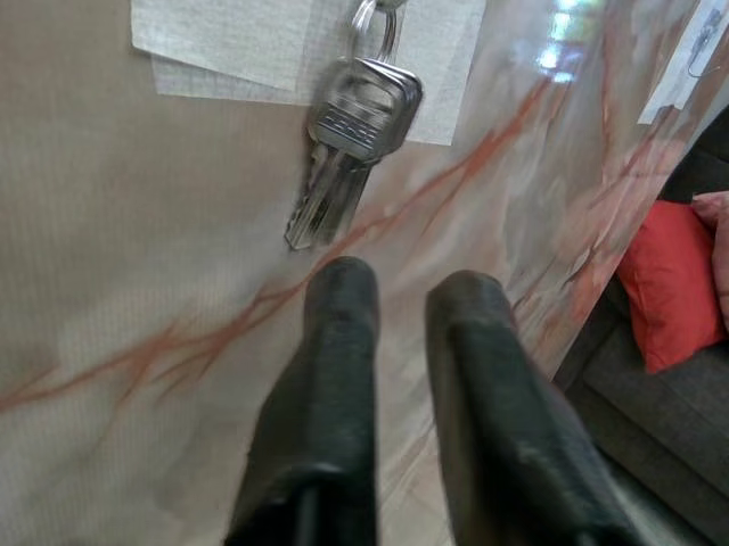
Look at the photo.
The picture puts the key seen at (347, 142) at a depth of 125 mm.
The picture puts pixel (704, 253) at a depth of 932 mm.
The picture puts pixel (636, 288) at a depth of 926 mm.
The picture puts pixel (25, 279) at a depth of 92 mm.
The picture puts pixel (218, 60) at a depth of 95 mm.
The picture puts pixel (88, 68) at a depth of 81 mm.
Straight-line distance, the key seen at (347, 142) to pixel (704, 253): 1064 mm.
